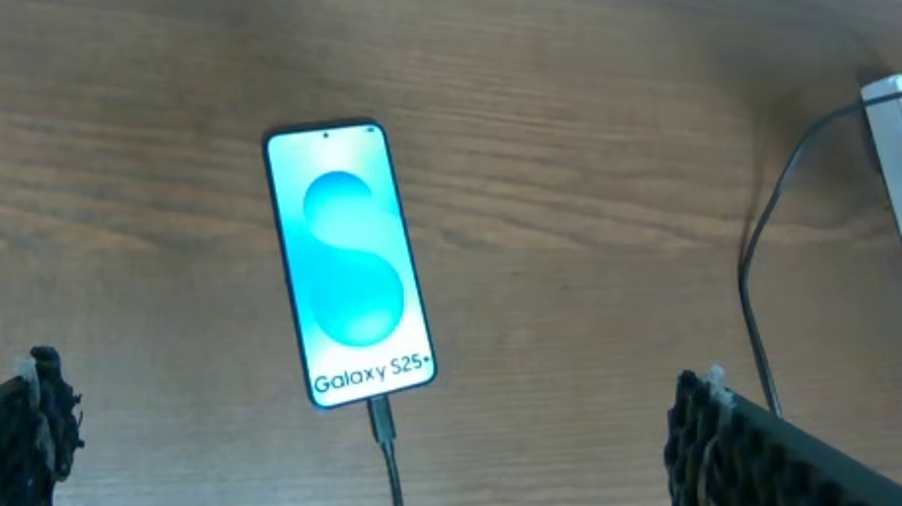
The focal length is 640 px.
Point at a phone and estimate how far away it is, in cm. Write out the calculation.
Location: (365, 343)
Endpoints: (320, 122), (375, 394)
Span in pixels = sqrt((375 - 320)^2 + (394 - 122)^2) = 278 px
Actual span ≈ 16.3 cm
Distance from the camera = focal length * actual span / span in pixels = 640 * 16.3 / 278 = 37.5 cm
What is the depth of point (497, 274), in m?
0.401
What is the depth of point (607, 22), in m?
0.485
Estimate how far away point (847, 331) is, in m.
0.474
